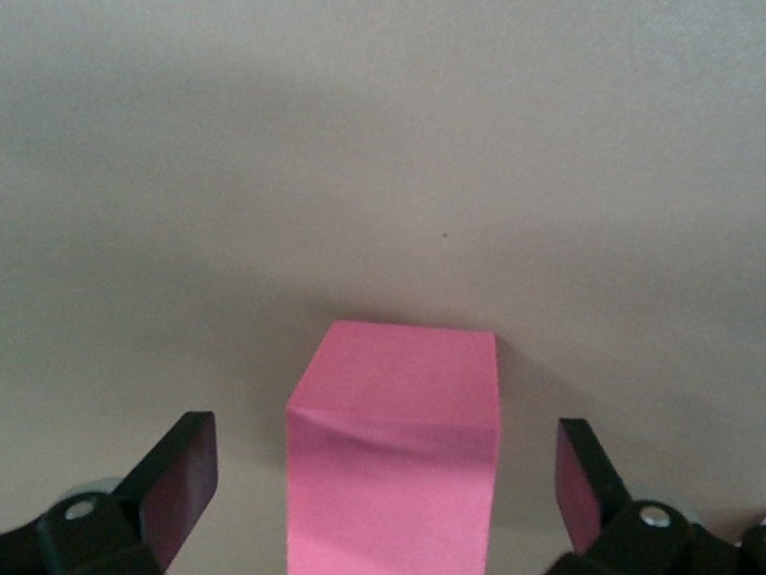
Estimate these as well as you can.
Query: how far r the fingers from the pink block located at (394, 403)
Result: 0.013 metres
